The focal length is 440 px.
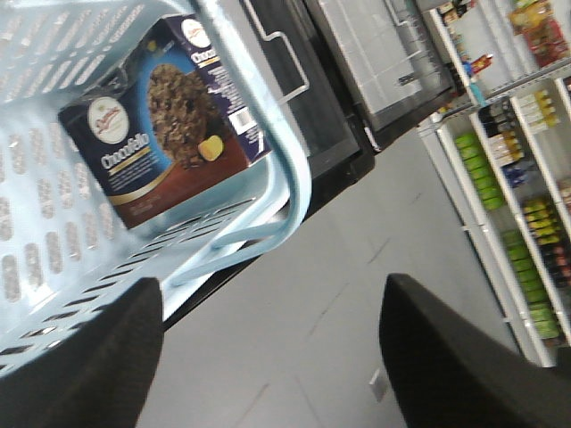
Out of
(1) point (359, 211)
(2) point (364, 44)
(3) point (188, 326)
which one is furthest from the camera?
(1) point (359, 211)

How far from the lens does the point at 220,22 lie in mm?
185

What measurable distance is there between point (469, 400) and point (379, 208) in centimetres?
273.6

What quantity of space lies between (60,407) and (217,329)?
1.513m

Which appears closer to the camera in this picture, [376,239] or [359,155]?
[359,155]

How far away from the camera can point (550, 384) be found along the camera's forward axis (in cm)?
7.0

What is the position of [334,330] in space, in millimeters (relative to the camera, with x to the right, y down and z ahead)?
(269, 612, 1992)

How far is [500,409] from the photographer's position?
0.063 m

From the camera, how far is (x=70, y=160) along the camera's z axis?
0.387 metres

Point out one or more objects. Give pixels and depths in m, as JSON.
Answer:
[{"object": "basket", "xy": [299, 179], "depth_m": 0.195}, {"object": "cookies", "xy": [161, 134], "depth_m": 0.347}]

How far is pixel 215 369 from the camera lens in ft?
4.761

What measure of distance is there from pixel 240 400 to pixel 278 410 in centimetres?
19.5

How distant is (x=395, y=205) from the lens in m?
2.922

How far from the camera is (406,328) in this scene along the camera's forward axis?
101mm

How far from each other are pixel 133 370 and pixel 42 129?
1.124 ft

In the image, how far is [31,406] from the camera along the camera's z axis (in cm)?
6.3

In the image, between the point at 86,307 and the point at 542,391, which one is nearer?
the point at 542,391

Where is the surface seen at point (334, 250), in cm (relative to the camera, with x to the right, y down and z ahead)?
(29.8, 27.8, 220.3)
